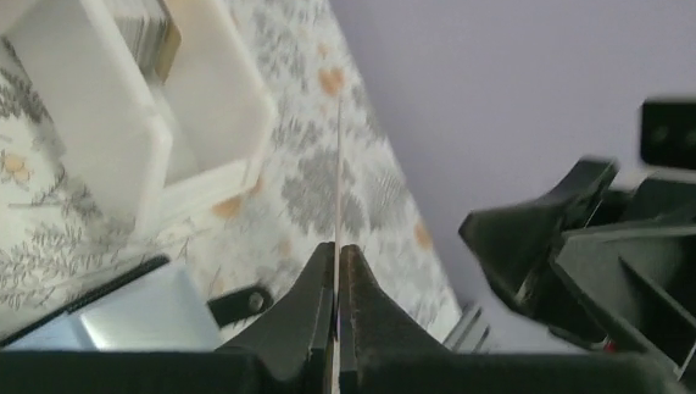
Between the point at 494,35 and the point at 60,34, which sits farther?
the point at 494,35

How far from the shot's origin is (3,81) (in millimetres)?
287

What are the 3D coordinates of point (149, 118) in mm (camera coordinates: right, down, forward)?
(-100, -39, 261)

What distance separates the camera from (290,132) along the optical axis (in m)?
0.529

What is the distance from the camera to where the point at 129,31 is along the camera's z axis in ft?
0.970

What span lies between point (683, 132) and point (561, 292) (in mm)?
116

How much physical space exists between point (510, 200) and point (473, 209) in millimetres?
53

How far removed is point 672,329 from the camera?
0.723ft

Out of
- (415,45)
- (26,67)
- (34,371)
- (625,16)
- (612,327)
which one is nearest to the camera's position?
(34,371)

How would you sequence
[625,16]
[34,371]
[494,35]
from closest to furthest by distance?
[34,371], [625,16], [494,35]

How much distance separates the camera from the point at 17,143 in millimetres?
282

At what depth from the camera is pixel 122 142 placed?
0.893 ft

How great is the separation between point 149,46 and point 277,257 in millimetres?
195

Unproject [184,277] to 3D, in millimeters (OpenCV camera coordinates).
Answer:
(-87, 43, 280)

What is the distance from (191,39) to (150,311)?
0.191 m

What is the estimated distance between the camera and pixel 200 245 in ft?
1.206

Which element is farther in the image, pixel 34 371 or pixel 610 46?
pixel 610 46

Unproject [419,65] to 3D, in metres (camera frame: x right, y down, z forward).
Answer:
(0.104, -0.191, 0.756)

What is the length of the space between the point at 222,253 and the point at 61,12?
0.186 m

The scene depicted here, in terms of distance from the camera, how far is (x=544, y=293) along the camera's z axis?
10.46 inches

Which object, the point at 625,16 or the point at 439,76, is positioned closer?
the point at 625,16

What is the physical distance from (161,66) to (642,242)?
0.298 metres

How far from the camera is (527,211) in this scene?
9.83 inches
